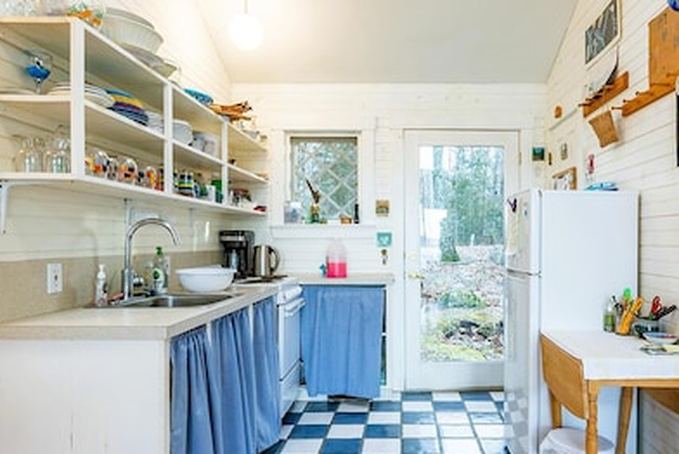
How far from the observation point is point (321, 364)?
3.50m

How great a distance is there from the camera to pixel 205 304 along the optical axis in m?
2.39

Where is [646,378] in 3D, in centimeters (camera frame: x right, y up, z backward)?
(115, -57, -165)

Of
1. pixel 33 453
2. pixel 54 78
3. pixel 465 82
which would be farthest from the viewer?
pixel 465 82

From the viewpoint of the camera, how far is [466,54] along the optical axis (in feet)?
11.7

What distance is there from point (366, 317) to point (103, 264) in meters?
1.73

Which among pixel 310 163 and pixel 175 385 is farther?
pixel 310 163

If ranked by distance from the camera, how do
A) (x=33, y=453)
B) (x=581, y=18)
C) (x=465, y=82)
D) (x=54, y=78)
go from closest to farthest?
1. (x=33, y=453)
2. (x=54, y=78)
3. (x=581, y=18)
4. (x=465, y=82)

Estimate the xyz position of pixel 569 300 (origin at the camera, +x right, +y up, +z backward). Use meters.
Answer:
(1.13, -0.36, -2.21)

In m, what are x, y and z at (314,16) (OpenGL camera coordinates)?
(-0.14, 1.42, -3.40)

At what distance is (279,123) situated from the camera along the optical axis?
4.04 m

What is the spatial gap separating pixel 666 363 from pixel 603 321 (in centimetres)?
55

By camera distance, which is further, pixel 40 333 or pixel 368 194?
pixel 368 194

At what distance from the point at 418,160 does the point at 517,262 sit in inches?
63.6

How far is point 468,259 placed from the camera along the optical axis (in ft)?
12.4

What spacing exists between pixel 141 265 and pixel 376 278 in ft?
5.11

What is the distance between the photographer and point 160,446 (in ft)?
5.45

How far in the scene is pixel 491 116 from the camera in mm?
3816

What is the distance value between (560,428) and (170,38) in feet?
9.94

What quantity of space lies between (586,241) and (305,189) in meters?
2.42

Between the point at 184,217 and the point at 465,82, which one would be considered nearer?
the point at 184,217

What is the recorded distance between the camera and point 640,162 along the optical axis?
7.31 feet

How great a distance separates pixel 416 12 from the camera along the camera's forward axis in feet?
10.8
